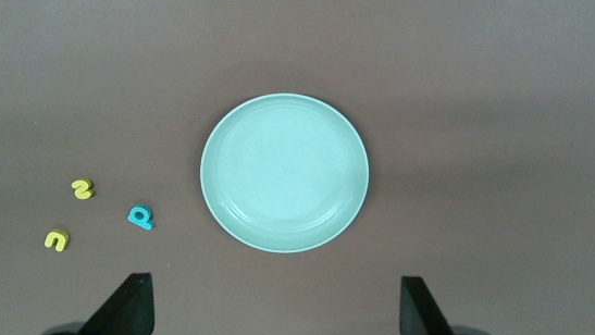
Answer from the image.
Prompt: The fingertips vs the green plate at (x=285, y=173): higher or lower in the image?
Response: The fingertips are lower in the image.

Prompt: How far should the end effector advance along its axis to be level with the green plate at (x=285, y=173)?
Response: Close to 35.3 cm.

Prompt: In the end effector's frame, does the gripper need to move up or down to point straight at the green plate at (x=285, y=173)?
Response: Move down.

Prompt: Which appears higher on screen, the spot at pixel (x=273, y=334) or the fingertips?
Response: In the camera image, the fingertips appear higher than the spot at pixel (x=273, y=334).

